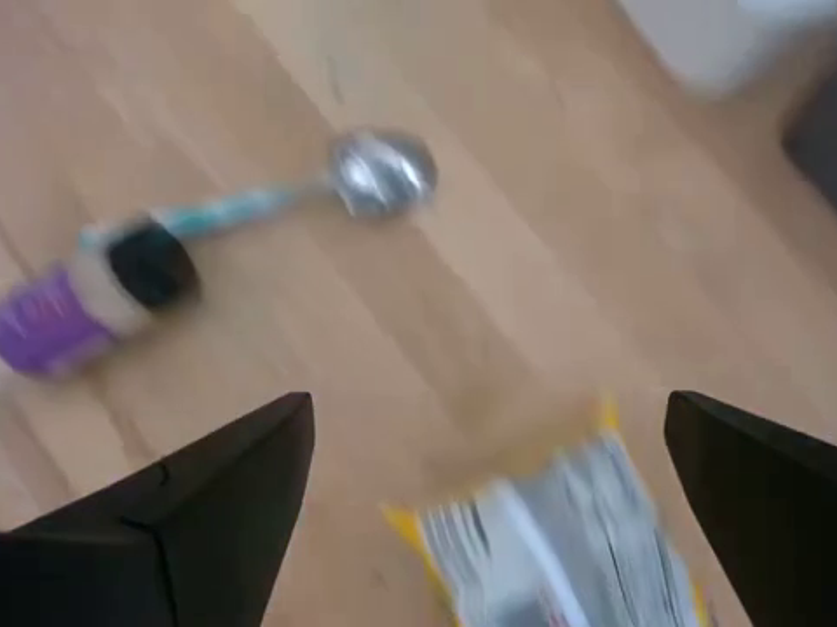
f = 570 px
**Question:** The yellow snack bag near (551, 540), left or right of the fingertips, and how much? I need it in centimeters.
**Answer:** Roughly 3.8 cm to the right for the yellow snack bag near (551, 540).

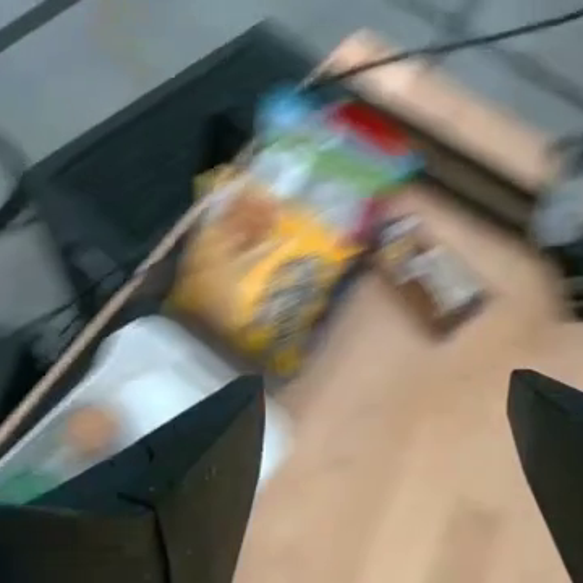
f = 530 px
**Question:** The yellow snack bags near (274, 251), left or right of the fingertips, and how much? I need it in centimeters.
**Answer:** Roughly 5.5 cm to the left for the yellow snack bags near (274, 251).

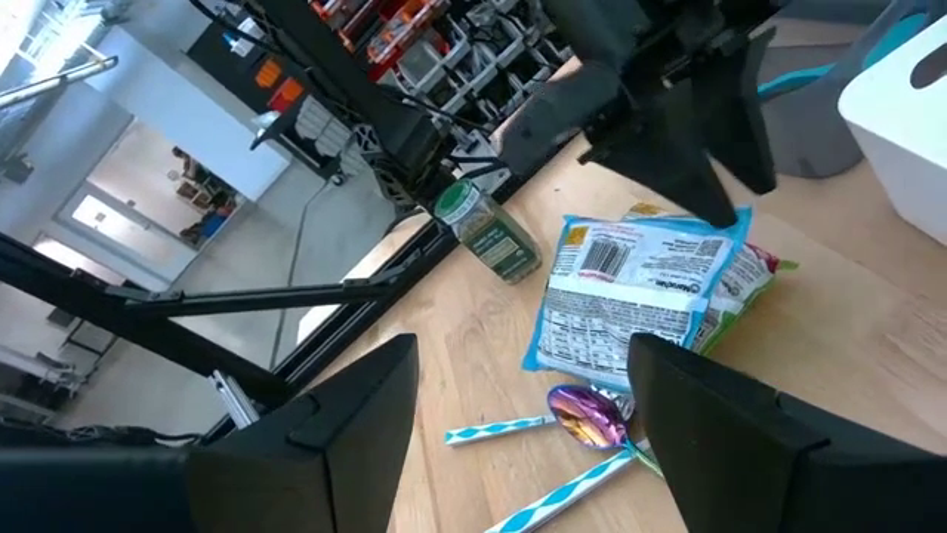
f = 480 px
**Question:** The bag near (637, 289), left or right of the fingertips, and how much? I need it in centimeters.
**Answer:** Roughly 8.1 cm to the right for the bag near (637, 289).

